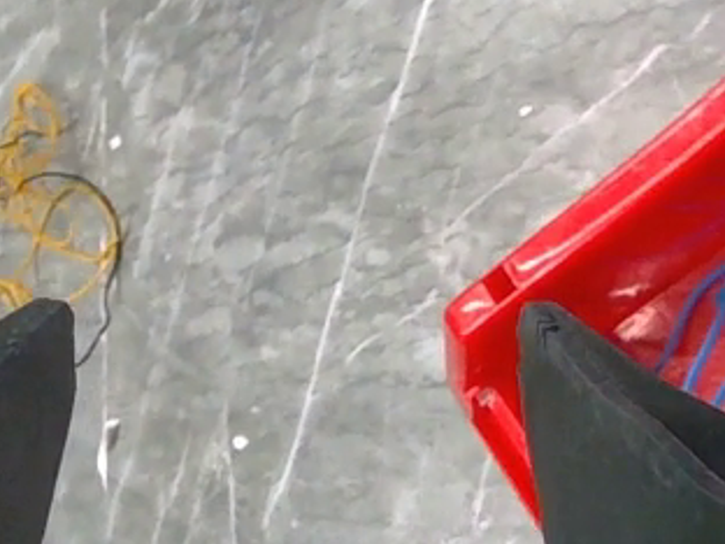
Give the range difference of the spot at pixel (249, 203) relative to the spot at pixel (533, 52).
By about 3.1 inches.

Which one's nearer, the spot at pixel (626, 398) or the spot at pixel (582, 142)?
the spot at pixel (626, 398)

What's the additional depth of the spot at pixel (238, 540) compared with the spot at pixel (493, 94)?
3.1 inches behind.

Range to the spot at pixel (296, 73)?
Its depth is about 14.6 inches.

